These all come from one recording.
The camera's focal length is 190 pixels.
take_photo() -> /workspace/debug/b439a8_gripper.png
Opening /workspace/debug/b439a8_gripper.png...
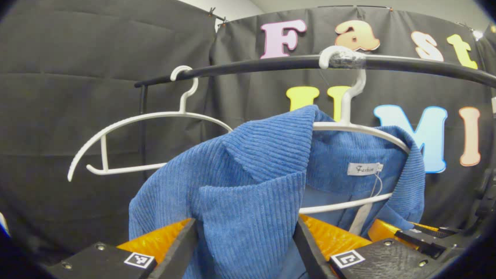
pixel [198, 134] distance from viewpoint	1.093 meters
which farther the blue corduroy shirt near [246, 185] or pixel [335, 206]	pixel [335, 206]
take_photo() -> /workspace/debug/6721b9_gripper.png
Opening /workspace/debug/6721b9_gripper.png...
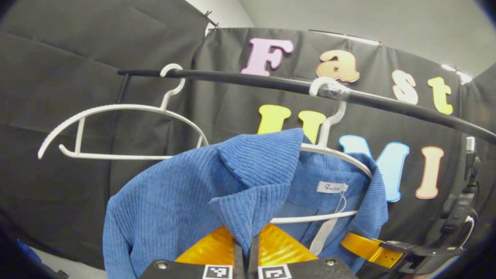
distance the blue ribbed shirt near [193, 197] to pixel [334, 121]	0.185 meters
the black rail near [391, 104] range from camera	0.183 meters
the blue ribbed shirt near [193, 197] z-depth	0.156 meters
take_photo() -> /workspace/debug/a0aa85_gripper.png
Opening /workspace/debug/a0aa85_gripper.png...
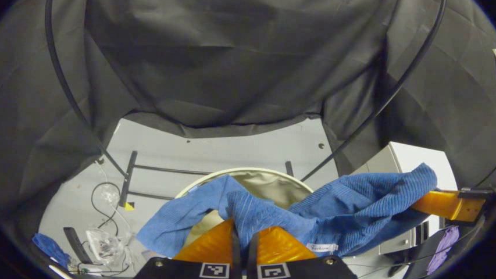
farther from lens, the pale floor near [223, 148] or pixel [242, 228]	the pale floor near [223, 148]
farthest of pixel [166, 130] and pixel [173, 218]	pixel [166, 130]
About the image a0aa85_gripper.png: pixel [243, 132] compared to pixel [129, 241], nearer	pixel [129, 241]
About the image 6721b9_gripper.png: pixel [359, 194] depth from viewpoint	0.251 meters
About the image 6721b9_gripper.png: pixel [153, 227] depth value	0.138 meters
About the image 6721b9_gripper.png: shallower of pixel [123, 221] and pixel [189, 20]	pixel [123, 221]
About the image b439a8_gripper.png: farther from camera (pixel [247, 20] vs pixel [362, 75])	pixel [247, 20]
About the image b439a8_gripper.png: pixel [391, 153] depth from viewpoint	0.206 meters
